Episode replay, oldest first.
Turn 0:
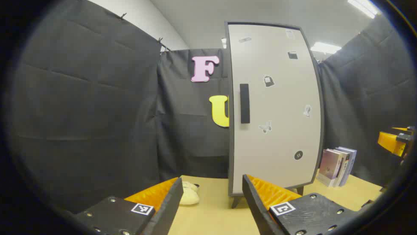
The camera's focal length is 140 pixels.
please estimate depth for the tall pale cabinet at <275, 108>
48.3 centimetres
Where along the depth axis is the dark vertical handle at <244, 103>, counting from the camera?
49.1 centimetres
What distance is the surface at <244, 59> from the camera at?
50.7 centimetres
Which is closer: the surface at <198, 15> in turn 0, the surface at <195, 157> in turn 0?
the surface at <195, 157> in turn 0
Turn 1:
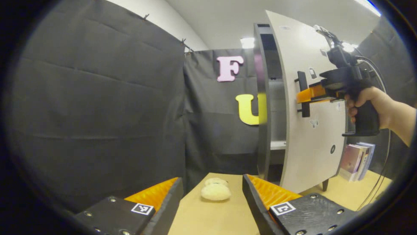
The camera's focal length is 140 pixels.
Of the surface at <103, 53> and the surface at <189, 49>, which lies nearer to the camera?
the surface at <103, 53>
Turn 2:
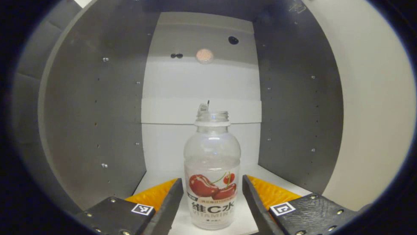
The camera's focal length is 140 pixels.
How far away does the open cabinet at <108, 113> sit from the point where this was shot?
16.9 centimetres
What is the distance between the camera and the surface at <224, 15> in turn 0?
222.0 centimetres
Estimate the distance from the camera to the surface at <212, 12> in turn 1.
224.3 centimetres
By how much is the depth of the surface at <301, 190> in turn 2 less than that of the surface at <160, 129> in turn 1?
81.1 centimetres
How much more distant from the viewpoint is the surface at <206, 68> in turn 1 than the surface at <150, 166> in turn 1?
54.0 centimetres
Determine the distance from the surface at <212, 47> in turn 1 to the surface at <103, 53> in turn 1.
376.4 centimetres
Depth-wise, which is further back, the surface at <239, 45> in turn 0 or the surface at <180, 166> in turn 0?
the surface at <180, 166> in turn 0
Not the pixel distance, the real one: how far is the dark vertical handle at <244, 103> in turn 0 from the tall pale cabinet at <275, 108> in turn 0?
12.6 centimetres
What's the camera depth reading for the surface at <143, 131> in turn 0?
106.4 centimetres
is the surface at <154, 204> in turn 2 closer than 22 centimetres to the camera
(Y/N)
Y
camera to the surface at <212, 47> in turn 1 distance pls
368.1 centimetres
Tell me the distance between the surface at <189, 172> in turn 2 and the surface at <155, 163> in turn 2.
27.4 centimetres
